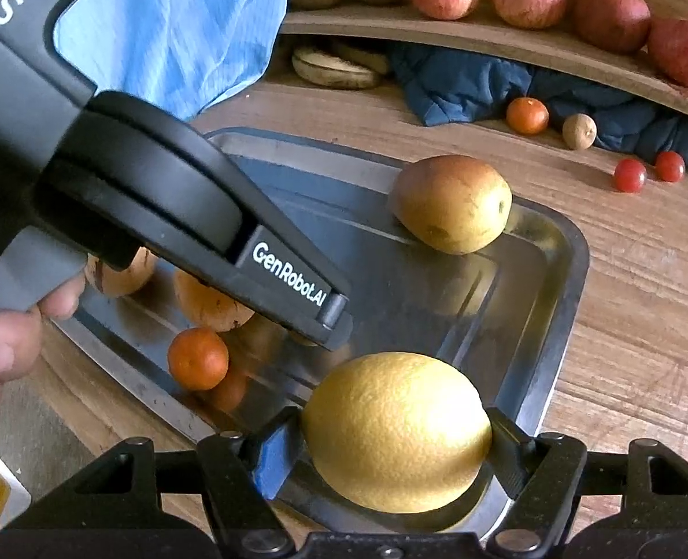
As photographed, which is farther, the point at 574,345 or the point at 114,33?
the point at 114,33

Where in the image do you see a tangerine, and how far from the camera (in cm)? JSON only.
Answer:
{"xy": [197, 358], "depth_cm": 19.1}

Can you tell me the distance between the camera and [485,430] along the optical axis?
0.111m

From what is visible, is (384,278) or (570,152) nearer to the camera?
(384,278)

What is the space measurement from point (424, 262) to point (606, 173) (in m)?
0.167

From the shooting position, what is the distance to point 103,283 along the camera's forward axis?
22.3cm

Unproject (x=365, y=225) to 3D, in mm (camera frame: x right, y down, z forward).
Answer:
(13, -33, 261)

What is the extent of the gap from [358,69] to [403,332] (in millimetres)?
275

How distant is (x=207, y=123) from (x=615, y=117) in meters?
0.360

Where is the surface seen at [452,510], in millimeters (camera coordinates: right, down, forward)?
(40, 88, 145)

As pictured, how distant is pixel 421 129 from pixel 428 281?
157 millimetres

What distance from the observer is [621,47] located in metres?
0.254

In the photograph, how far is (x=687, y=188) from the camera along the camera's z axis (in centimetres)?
25.2

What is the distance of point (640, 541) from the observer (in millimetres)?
43

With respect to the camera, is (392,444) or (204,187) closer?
(204,187)

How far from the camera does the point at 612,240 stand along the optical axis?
0.230m

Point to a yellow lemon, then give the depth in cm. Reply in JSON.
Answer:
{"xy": [395, 430], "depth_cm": 10.5}

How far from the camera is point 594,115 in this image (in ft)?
0.933

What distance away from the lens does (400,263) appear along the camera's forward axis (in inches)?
9.36
